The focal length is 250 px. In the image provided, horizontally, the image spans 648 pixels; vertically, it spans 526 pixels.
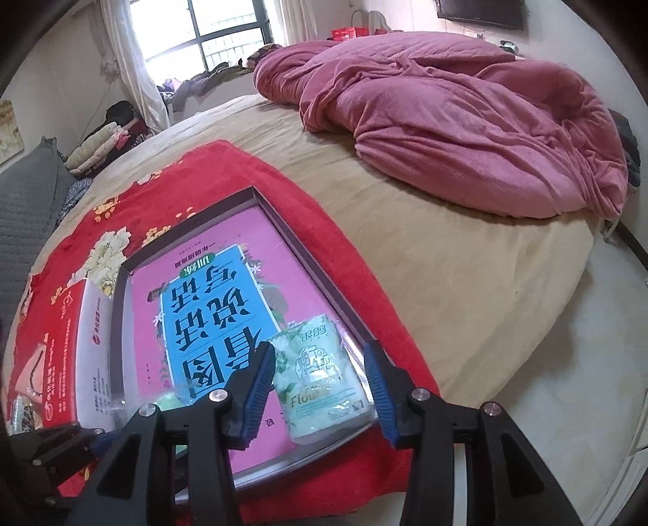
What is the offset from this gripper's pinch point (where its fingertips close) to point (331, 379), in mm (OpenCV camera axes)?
(5, 21, 11)

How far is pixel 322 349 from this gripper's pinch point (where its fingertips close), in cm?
2.5

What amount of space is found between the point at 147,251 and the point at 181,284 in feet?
0.30

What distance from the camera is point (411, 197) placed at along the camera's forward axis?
294 millimetres

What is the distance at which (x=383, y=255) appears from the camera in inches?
9.52

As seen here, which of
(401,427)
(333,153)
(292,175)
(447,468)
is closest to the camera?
(447,468)

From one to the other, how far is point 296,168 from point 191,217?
0.20 m

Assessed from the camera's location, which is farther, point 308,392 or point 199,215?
point 199,215

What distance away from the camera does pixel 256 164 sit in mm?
417

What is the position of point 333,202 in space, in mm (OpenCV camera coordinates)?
(15, -103, 306)

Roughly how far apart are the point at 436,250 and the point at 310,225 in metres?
0.14

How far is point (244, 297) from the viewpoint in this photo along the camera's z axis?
22.9 cm

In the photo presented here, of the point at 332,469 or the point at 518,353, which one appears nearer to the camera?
the point at 332,469

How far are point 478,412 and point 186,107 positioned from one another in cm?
307.4

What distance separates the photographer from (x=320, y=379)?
0.14 metres

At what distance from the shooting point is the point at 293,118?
63.7 cm

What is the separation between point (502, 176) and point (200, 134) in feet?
3.26

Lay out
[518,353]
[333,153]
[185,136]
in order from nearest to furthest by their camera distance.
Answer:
[518,353] → [333,153] → [185,136]

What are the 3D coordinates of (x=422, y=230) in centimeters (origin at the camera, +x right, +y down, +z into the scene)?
(11.2, -5.8, 25.7)

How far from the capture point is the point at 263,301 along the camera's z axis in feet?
0.73

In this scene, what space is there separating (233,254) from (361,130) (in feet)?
0.87

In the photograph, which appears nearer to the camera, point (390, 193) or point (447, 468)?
point (447, 468)

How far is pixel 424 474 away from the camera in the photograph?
0.04 metres

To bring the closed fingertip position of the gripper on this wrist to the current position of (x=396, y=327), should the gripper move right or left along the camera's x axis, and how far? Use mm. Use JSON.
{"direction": "right", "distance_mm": 58}

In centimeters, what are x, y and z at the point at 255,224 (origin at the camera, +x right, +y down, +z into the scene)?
(-8.1, -7.2, 29.5)

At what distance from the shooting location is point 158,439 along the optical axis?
0.173 feet

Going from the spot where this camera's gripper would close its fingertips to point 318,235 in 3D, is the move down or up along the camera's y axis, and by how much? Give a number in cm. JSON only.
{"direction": "up", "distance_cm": 8.4}
